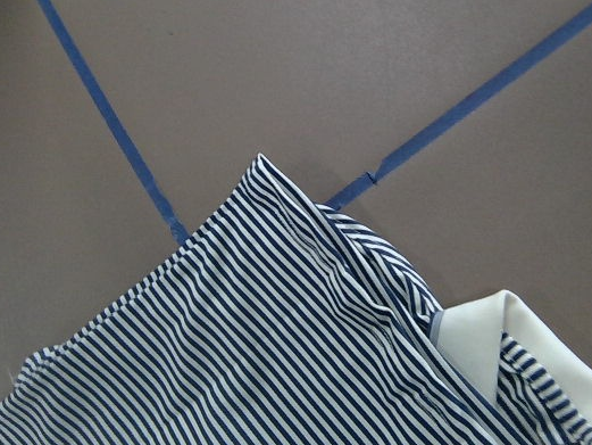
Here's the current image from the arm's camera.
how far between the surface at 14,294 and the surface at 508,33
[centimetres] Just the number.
39
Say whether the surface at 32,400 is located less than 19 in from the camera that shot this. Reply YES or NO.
YES.
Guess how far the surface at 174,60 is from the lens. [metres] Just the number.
0.40
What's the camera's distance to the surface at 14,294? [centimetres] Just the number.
39
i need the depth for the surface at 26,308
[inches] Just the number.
15
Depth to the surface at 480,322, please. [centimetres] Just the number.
28
